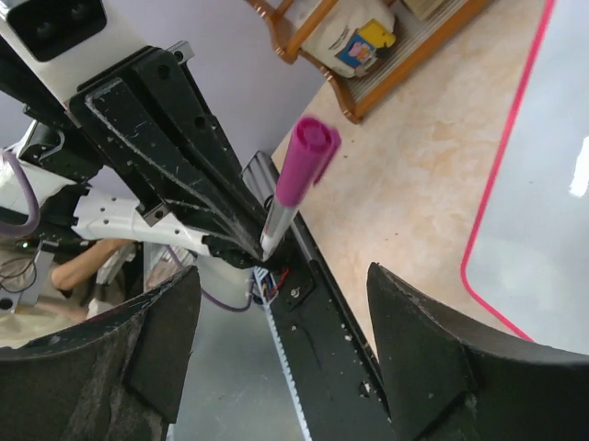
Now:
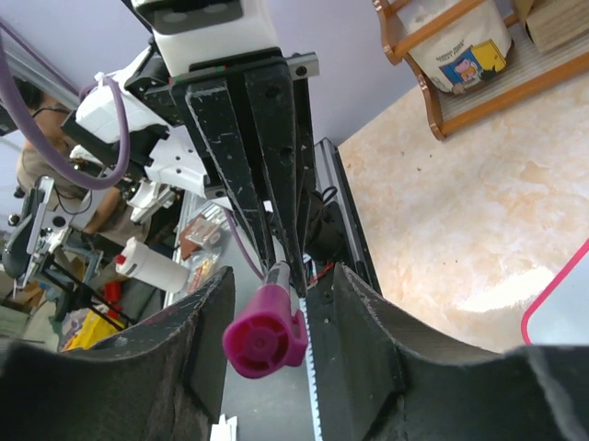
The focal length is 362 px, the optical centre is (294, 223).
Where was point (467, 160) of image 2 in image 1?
[384, 135]
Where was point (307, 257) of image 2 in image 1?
[265, 271]
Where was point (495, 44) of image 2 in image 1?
[379, 22]
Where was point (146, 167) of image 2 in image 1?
[73, 227]
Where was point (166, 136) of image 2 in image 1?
[86, 192]
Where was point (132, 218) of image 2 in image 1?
[98, 281]
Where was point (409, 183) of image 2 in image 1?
[339, 172]
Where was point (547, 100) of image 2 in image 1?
[439, 61]
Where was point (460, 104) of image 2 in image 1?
[367, 84]
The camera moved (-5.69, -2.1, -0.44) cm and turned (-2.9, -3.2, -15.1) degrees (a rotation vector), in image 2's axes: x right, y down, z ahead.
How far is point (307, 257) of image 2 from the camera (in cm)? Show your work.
Match in image 1: (265, 271)
Lens distortion: small
Without the rotation = (265, 271) rotated by (2.9, 3.2, 15.1) degrees = (276, 246)
Disparity in x = 276 - 307 = -31 px
Pixels from centre = 276 - 294 = -18 px
Depth = (focal length * move right - pixels from centre * move ahead) / disparity = (362 * (-5.69) - (-18) * (-0.44)) / (-31) = (-2059.78 - 7.92) / (-31) = -2067.7 / (-31) = 66.7 cm
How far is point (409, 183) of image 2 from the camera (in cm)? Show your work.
Match in image 1: (339, 172)
Lens distortion: small
Without the rotation = (339, 172) rotated by (2.9, 3.2, 15.1) degrees = (374, 169)
Disparity in x = 374 - 409 = -35 px
Pixels from centre = 374 - 294 = 80 px
Depth = (focal length * move right - pixels from centre * move ahead) / disparity = (362 * (-5.69) - 80 * (-0.44)) / (-35) = (-2059.78 - (-35.2)) / (-35) = -2024.58 / (-35) = 57.8 cm
